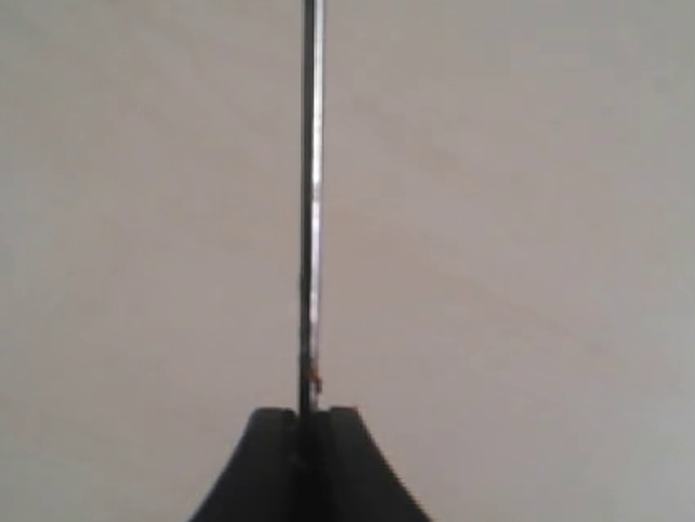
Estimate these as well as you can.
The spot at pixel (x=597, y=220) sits 250 mm from the camera.
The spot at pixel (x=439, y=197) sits 243 mm from the camera.
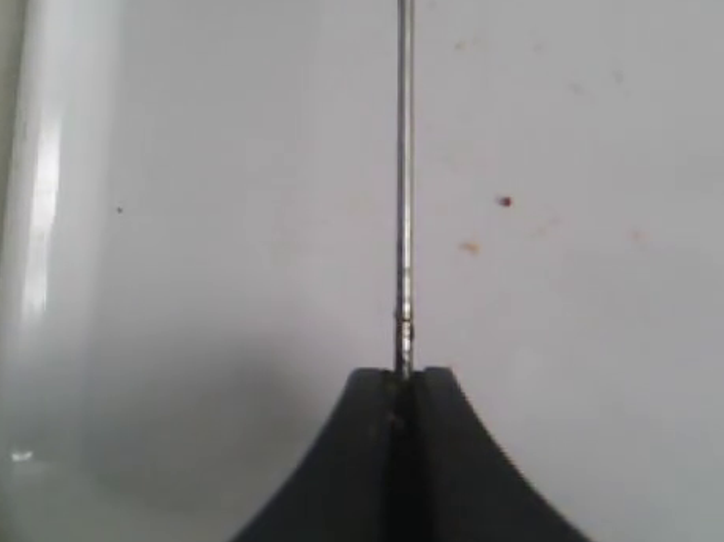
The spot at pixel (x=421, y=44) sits 148 mm from the camera.
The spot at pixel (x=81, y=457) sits 177 mm from the camera.
